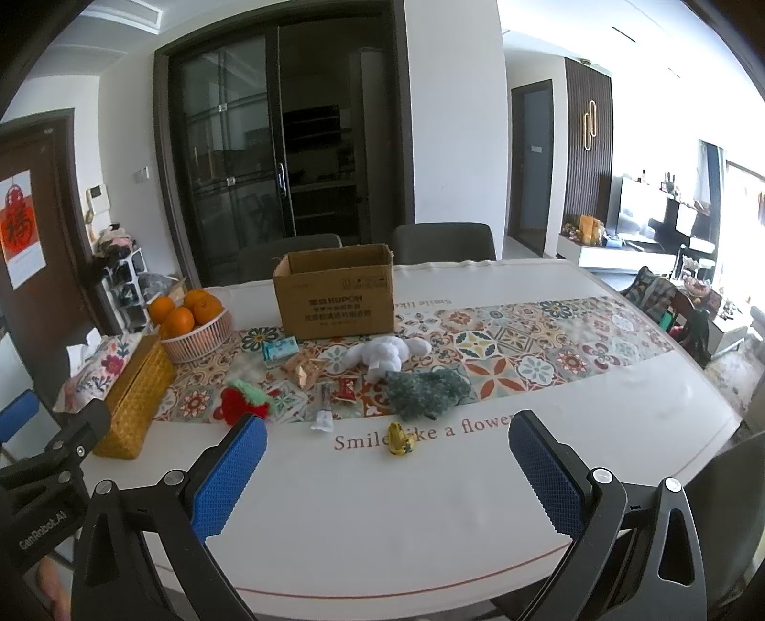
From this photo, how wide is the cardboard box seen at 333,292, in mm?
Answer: 228
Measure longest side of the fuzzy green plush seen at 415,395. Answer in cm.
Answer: 12.8
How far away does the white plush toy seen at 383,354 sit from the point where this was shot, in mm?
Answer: 474
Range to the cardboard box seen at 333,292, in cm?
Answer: 55.6
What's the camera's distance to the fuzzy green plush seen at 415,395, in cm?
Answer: 43.1
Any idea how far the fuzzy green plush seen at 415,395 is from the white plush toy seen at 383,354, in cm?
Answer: 8.7
